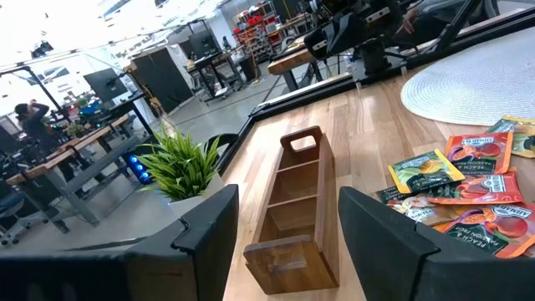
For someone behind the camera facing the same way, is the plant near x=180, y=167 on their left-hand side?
yes
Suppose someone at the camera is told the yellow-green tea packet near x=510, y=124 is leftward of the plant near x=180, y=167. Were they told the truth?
no
